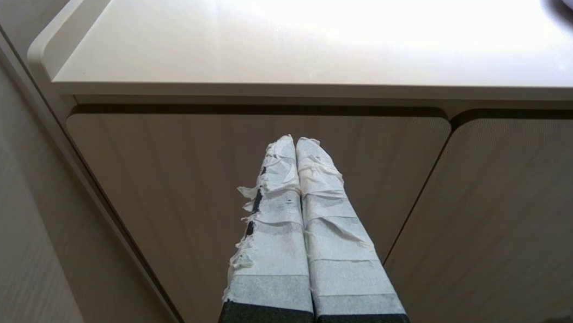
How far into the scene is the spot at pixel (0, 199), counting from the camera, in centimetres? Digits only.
31.4
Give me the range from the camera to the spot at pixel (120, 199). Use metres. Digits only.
0.426
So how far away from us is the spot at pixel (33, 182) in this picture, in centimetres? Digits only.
35.7
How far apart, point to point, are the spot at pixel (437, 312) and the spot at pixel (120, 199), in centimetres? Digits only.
60.3
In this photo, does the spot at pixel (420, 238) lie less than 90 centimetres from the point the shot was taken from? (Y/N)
Y
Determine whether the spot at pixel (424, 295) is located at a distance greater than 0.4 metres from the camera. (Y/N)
Y
